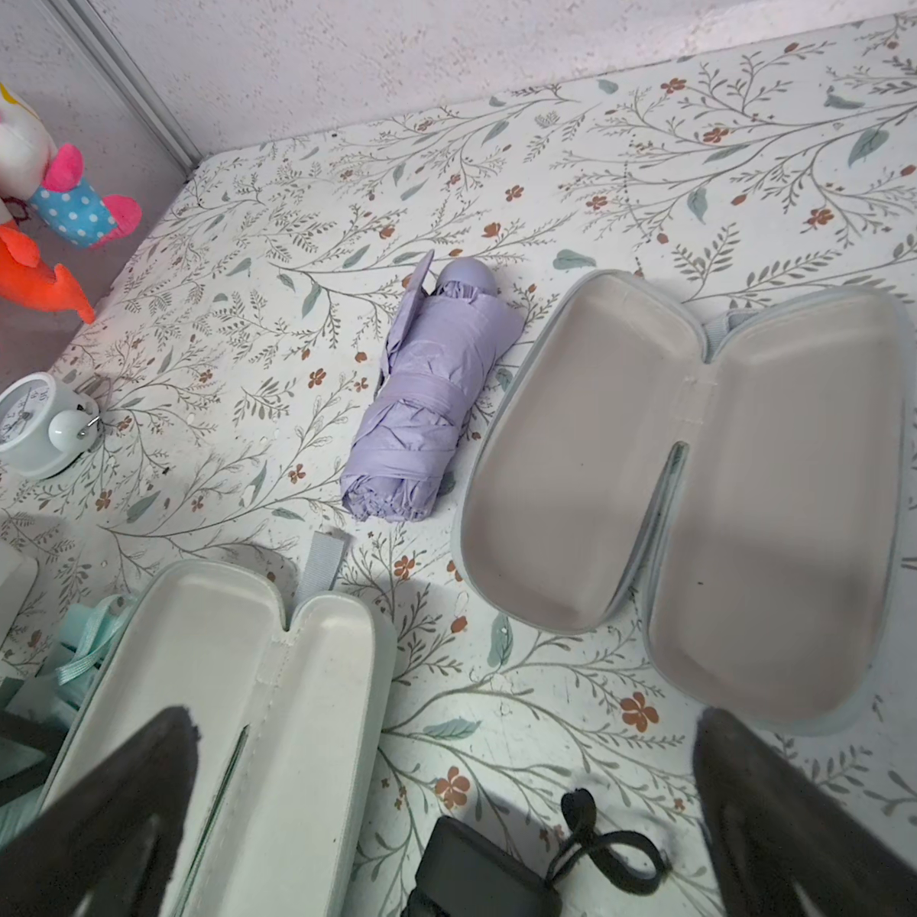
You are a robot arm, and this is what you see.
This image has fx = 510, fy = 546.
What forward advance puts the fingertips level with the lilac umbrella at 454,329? 243 mm
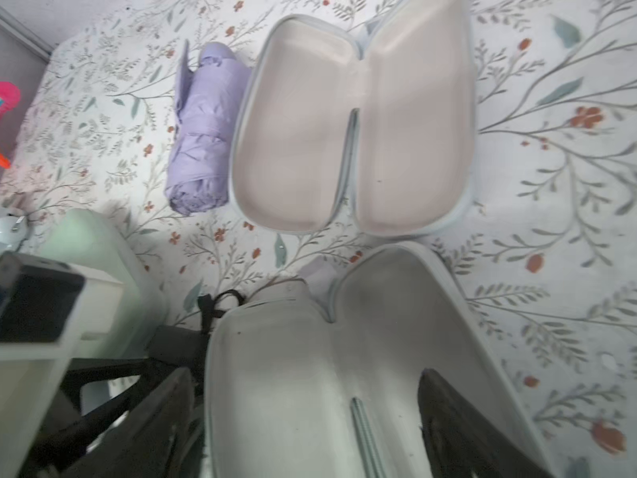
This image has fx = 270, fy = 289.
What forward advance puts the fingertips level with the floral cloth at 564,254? 71 mm
